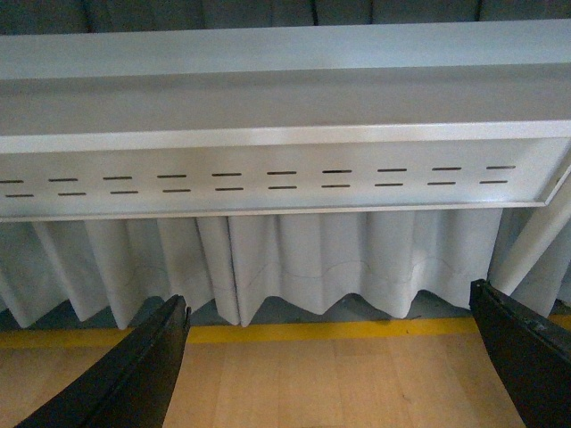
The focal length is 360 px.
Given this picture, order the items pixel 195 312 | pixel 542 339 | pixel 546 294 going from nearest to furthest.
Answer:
1. pixel 542 339
2. pixel 546 294
3. pixel 195 312

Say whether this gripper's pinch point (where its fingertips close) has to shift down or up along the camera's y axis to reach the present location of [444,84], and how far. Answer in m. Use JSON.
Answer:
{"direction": "up", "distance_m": 0.208}

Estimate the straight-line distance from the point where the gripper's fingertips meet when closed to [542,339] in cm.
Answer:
5.3

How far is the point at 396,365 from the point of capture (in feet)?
2.370

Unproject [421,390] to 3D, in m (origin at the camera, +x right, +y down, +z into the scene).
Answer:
(0.260, 0.331, 0.675)

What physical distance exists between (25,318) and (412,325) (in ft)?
2.739

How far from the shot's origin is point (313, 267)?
0.733 meters

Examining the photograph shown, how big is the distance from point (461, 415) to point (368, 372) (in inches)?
6.95

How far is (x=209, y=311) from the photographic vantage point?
0.826 m

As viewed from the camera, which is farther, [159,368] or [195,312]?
[195,312]

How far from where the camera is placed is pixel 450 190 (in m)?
0.561

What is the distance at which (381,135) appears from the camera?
42.3 cm

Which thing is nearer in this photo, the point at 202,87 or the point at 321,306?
the point at 202,87

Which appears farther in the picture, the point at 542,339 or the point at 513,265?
the point at 513,265

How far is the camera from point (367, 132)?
0.421 meters

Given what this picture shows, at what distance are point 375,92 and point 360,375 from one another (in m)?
0.538

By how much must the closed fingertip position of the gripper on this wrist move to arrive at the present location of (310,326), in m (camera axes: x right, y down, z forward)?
(0.049, 0.224, 0.704)

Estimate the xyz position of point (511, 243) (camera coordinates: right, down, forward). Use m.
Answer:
(0.477, 0.054, 0.744)

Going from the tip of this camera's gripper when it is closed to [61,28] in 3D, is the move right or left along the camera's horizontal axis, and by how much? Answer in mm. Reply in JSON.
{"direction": "left", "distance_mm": 331}

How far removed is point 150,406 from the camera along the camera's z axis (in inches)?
3.09

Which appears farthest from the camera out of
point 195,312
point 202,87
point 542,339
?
point 195,312

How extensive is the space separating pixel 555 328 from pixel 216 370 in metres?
0.739

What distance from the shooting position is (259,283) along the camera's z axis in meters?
0.728

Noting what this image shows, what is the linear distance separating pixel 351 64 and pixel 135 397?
54.2 cm

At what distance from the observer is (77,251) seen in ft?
2.307

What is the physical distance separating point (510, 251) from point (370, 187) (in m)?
0.359

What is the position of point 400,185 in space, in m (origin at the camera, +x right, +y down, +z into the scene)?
(0.179, -0.051, 0.557)
